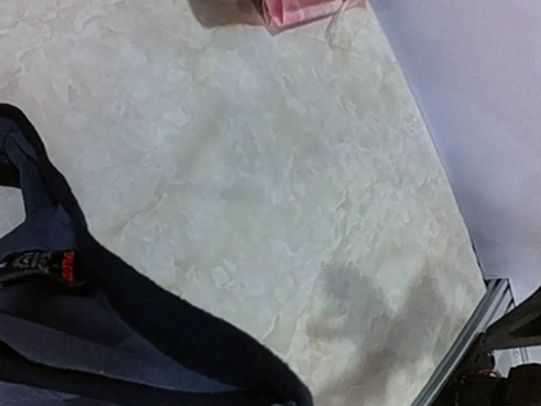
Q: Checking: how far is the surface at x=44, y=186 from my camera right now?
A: Approx. 25.3 cm.
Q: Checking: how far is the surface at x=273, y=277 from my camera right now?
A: Approx. 37.2 cm.
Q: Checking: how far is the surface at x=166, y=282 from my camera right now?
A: Approx. 31.4 cm.
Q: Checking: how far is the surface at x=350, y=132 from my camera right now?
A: Approx. 45.3 cm.
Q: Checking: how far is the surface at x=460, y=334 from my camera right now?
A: Approx. 53.1 cm.
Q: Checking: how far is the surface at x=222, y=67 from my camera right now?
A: Approx. 36.9 cm.
